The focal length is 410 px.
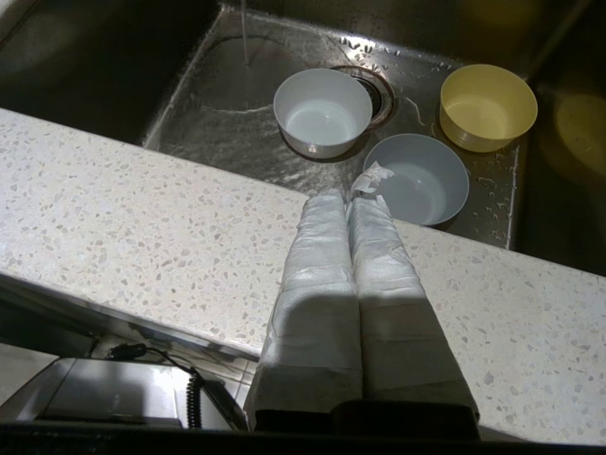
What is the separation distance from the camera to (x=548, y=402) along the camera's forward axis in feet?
0.66

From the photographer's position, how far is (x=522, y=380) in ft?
0.68

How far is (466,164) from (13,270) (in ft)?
1.61

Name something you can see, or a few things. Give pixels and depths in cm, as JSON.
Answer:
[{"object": "counter", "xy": [88, 208], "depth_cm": 24.0}, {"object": "sink", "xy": [88, 56], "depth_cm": 40.9}]

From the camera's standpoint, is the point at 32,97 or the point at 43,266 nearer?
the point at 43,266

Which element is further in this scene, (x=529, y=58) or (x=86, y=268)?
(x=529, y=58)

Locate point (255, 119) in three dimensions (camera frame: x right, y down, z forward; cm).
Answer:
(-6.2, -14.1, 53.2)

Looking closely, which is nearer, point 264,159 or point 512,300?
point 512,300

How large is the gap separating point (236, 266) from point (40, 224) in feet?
0.39

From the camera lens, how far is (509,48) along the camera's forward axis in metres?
0.53

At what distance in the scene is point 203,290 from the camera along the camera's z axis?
8.69 inches

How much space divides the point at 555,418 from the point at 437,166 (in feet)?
1.12

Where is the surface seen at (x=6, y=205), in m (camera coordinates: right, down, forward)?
(-0.175, -0.013, 0.239)

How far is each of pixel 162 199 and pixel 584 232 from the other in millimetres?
357

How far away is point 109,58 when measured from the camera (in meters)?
0.43

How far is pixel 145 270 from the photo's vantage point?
0.736 feet

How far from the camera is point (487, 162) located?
528mm

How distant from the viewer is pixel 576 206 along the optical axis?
38.2 centimetres
